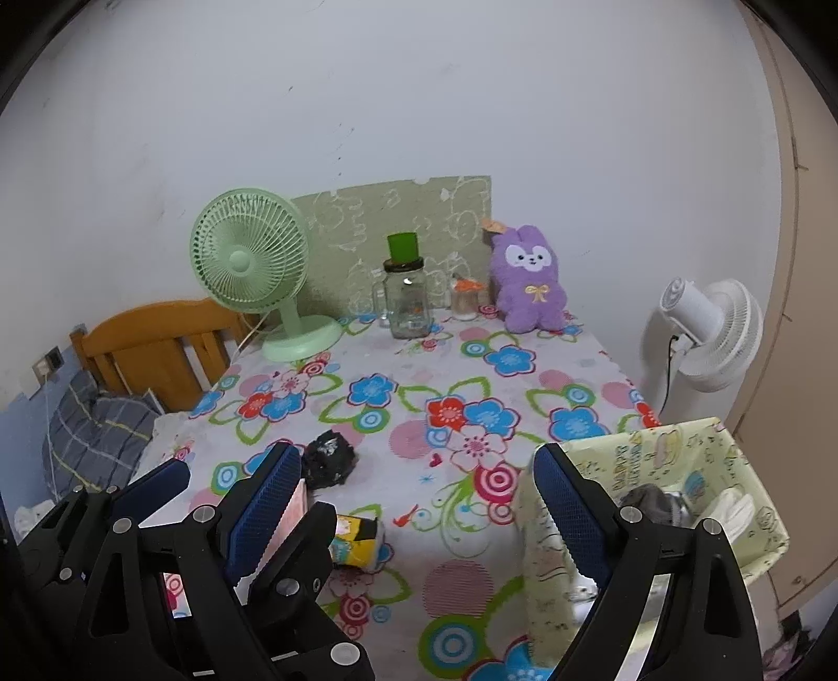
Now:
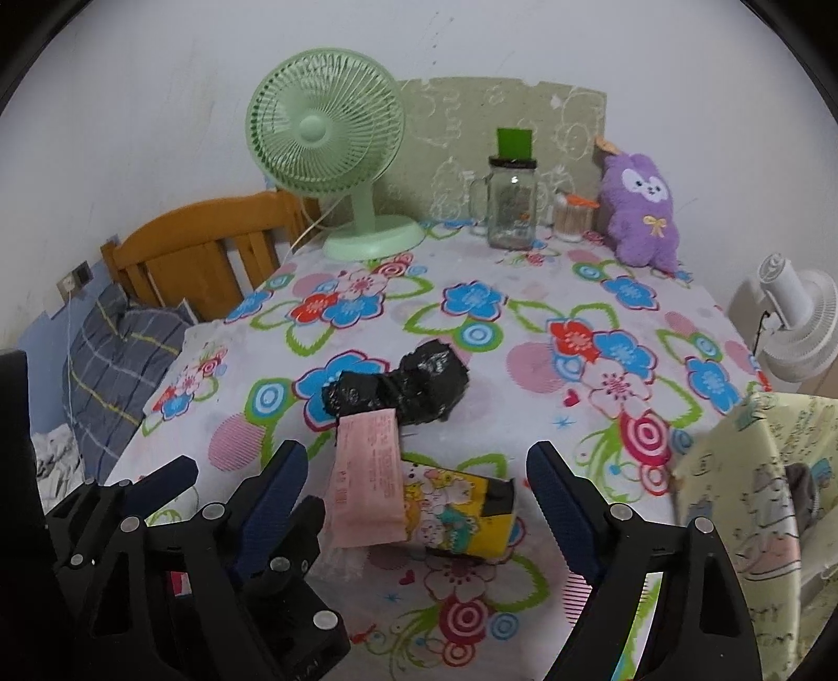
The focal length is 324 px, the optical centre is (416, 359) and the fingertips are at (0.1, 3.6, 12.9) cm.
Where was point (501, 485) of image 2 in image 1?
[369, 522]
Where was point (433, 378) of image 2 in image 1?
[328, 457]
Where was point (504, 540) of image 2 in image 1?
[370, 556]
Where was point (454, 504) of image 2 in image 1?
[339, 534]
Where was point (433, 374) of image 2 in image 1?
[327, 454]
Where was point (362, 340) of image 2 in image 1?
[289, 430]
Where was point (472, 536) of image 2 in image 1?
[349, 553]
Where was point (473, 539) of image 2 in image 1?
[349, 555]
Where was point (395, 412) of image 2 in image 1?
[304, 480]
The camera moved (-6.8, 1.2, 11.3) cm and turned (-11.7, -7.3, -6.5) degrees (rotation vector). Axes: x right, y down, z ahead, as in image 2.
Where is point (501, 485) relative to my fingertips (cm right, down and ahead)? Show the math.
In image 1: (369, 522)
Lens distortion: too large to triangulate
Depth by eye: about 16.9 cm
Right of the camera: about 4.8 cm
Down from the camera: about 7.1 cm
From the fingertips = (right, down, depth) - fingertips = (4.8, 7.1, 16.9) - (0.1, 3.6, 12.9) = (4.7, 3.5, 4.0) cm
Between the fingers? no
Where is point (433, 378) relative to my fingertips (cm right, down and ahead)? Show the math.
In image 1: (328, 457)
Lens distortion: too large to triangulate
Depth by eye: about 22.3 cm
Right of the camera = (x - centre x) * depth / focal length = (433 - 416) * 22.3 / 324 = 1.2 cm
Down from the camera = (y - centre y) * depth / focal length = (378 - 359) * 22.3 / 324 = 1.3 cm
From the fingertips = (right, down, depth) - fingertips = (1.2, 1.3, 22.3) - (0.1, 3.6, 12.9) = (1.1, -2.3, 9.4) cm
Between the fingers? no
